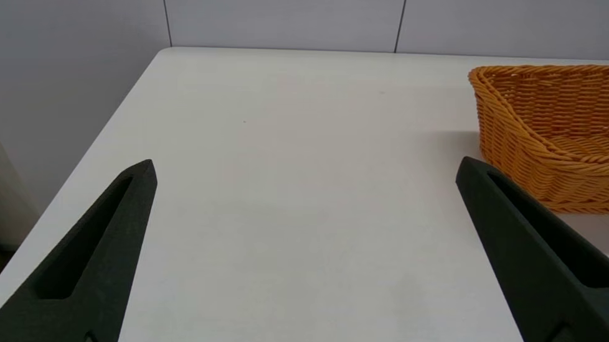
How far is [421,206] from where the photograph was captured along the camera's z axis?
41.7 cm

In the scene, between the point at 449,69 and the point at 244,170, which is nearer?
the point at 244,170

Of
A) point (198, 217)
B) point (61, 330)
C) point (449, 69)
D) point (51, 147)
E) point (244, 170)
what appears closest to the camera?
point (61, 330)

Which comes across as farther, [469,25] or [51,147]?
[51,147]

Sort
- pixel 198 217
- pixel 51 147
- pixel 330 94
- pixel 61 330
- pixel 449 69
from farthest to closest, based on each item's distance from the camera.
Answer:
pixel 51 147
pixel 449 69
pixel 330 94
pixel 198 217
pixel 61 330

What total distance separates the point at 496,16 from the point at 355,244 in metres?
0.542

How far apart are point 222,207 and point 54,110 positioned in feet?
1.958

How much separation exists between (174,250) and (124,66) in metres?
0.514

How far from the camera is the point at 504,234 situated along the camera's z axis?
9.9cm

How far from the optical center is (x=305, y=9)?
679 millimetres

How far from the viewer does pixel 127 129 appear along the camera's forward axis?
1.598ft

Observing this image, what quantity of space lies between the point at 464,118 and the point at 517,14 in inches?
10.59

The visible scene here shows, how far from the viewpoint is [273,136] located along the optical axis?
498 millimetres

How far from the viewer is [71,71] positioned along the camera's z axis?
73.2 cm

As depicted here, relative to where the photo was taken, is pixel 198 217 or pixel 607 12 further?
pixel 607 12

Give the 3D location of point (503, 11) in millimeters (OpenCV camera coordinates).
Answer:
(330, -266, 697)

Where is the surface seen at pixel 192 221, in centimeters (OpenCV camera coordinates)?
(-10.7, 4.8, 37.7)

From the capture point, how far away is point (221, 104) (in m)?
0.550

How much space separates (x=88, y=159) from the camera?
0.437 meters

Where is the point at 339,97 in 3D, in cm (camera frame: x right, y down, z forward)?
(4.8, -10.6, 59.0)

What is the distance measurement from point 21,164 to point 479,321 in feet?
3.180

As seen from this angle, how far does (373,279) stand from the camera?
1.111ft

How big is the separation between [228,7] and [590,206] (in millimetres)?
574
